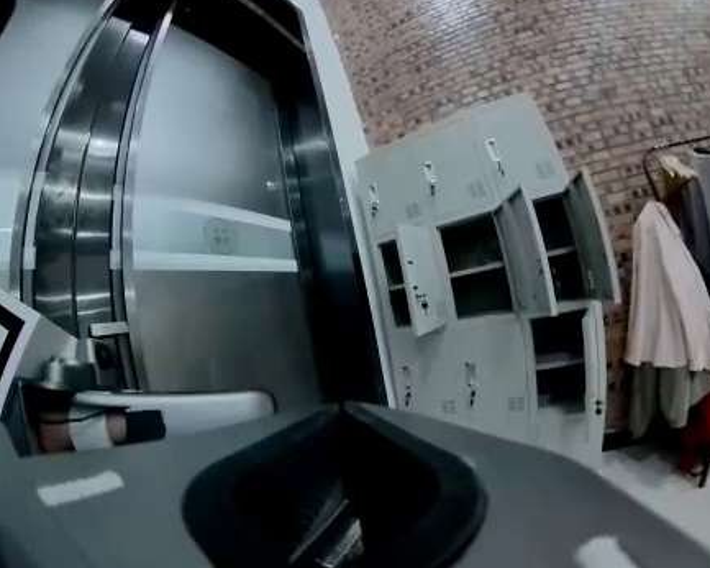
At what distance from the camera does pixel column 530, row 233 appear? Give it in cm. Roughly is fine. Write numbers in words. Sixty-nine centimetres.
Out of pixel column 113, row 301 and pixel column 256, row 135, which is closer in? Pixel column 113, row 301.
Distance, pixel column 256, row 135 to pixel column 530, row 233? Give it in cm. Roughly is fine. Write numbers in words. One hundred seventeen centimetres.
